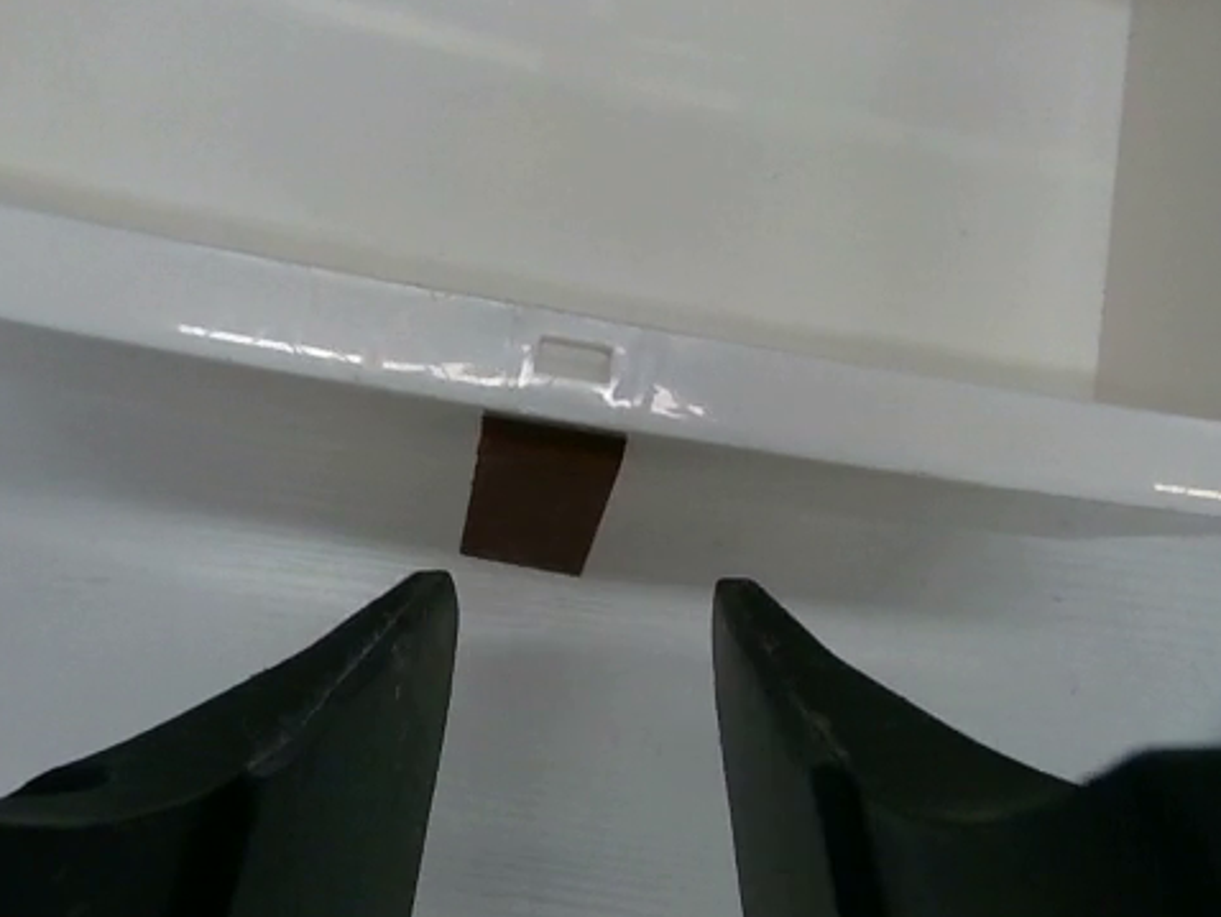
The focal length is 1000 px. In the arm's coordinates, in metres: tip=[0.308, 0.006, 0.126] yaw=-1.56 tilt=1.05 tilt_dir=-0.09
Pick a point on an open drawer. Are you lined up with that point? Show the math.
Open drawer: pixel (581, 363)
Going straight down, the gripper lands at: (521, 612)
Offset right in the image ≈ -0.005 m (as if seen from straight overhead; perspective puts the point's pixel right of the landing spot)
Offset up in the image ≈ 0.028 m
Image right, in the arm's axes = (cos(yaw), sin(yaw)) = (cos(-1.56), sin(-1.56)) = (0.011, -1.000)
Image up, in the arm's axes = (-sin(yaw), cos(yaw)) = (1.000, 0.011)
Move = offset right · image right + offset up · image up = -0.005 · (0.011, -1.000) + 0.028 · (1.000, 0.011) = (0.028, 0.005) m
New position = tip + move = (0.308, 0.006) + (0.028, 0.005) = (0.336, 0.011) m
Distance to move = √(0.028² + 0.005²) = 0.028 m
Lined up (within 0.02 m)? 0.028 ≥ 0.02, so no
